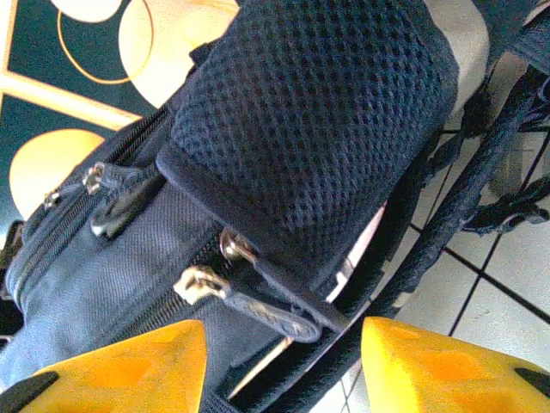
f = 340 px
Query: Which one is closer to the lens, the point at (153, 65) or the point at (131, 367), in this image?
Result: the point at (131, 367)
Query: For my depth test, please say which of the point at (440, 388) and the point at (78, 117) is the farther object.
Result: the point at (78, 117)
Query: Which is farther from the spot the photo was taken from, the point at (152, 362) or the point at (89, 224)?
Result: the point at (89, 224)
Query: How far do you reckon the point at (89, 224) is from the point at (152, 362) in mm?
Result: 130 millimeters
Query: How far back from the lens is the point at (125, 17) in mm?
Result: 642 millimeters
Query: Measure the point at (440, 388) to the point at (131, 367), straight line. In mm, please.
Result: 60 millimeters
